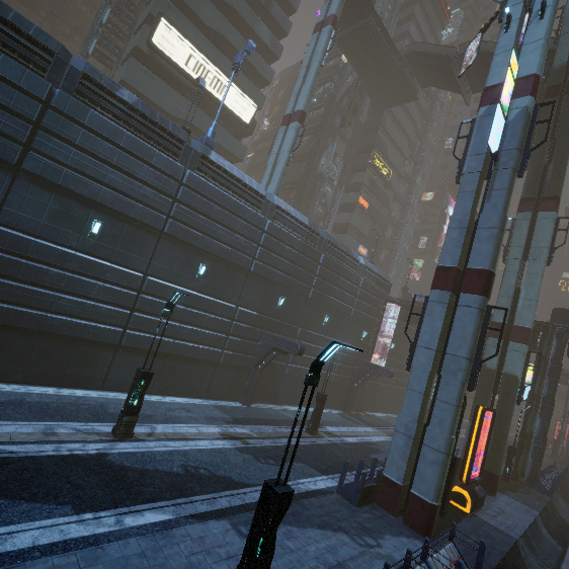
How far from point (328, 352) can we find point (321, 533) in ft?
22.8

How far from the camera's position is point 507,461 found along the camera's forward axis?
23038mm

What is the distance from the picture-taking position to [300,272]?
77.8 ft

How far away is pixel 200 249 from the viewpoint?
18.2 m

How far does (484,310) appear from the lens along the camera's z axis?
12.7 meters

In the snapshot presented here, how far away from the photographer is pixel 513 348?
20281 mm

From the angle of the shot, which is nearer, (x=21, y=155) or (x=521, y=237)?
(x=21, y=155)

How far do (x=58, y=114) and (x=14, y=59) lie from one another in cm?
227

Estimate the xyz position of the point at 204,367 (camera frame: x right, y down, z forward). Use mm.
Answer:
(-4818, 4942, 19455)

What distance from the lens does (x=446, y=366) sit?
1272cm

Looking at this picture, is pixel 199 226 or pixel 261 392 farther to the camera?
pixel 261 392

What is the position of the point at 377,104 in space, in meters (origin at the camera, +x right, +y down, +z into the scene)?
(12.47, -24.17, 43.47)

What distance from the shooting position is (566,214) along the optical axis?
7164cm

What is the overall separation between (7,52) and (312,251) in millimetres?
18469

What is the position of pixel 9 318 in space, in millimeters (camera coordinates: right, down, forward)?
(-10918, 1345, 12948)

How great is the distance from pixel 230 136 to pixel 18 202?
73.3ft

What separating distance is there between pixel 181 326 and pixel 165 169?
826cm

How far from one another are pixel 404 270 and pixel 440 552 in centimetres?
5498

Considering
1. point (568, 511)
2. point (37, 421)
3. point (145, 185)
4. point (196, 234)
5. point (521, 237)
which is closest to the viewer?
point (37, 421)

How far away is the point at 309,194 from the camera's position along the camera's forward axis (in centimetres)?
4060

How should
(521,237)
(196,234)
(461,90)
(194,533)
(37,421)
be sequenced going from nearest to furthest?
(194,533)
(37,421)
(196,234)
(521,237)
(461,90)

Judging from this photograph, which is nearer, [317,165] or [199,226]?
[199,226]

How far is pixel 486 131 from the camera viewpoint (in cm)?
1459
